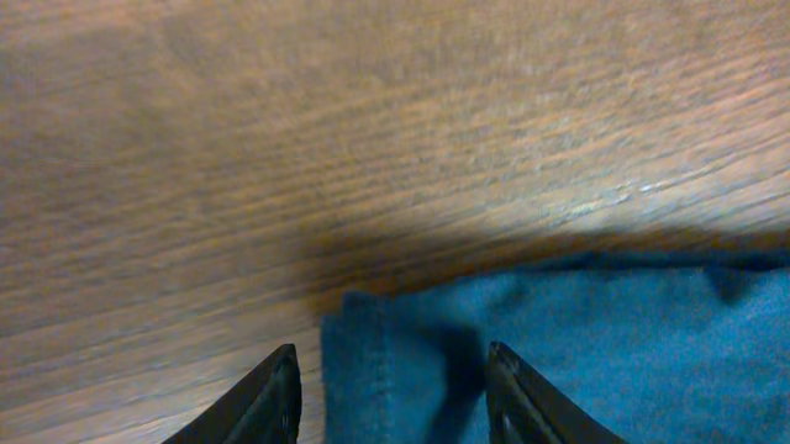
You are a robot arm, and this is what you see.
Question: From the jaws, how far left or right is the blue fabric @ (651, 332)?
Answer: Just about 8.2 cm to the right.

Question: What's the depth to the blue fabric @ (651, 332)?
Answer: Its depth is about 12.7 cm.

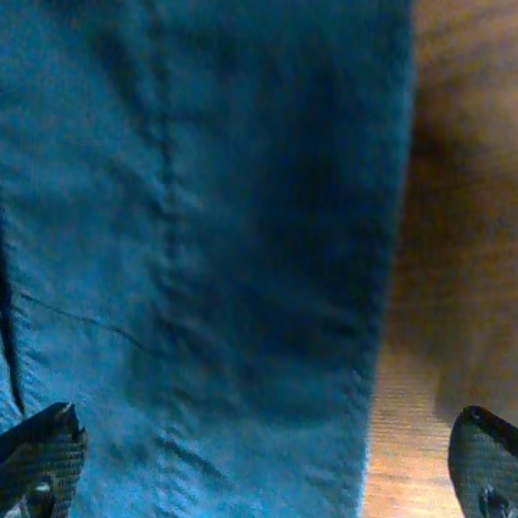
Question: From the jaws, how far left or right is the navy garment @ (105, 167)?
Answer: Just about 4.3 cm to the left.

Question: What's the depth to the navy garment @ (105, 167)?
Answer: Its depth is about 12.4 cm.

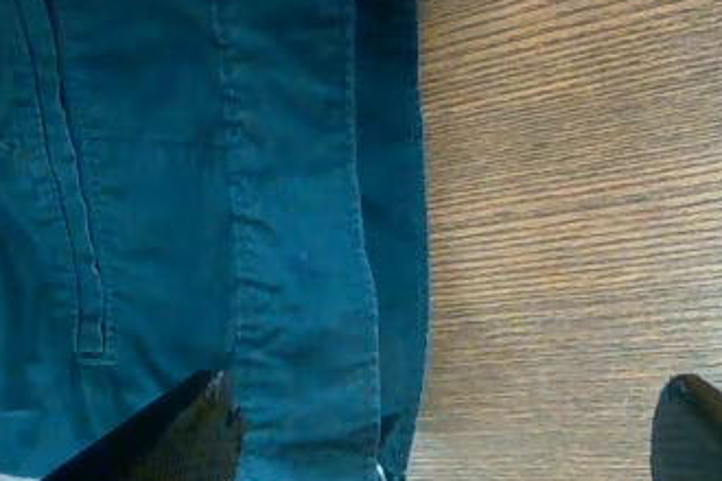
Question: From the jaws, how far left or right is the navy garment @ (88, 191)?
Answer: Just about 11.1 cm to the left.

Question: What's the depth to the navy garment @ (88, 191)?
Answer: Its depth is about 21.8 cm.

